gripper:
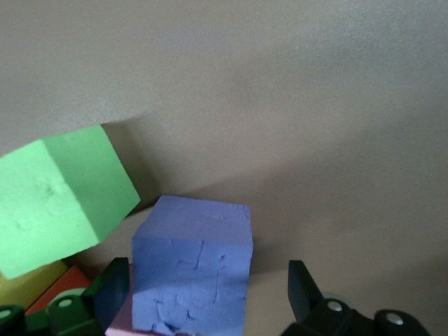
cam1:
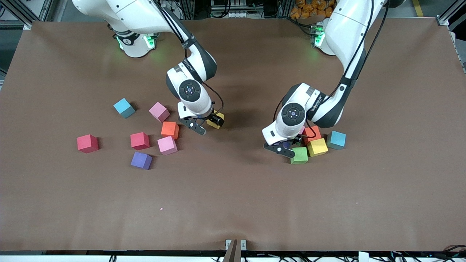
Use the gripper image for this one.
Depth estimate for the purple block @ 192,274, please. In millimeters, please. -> Approximately 139mm.
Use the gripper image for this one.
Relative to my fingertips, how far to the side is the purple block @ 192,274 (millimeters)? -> 7mm to the left or so.
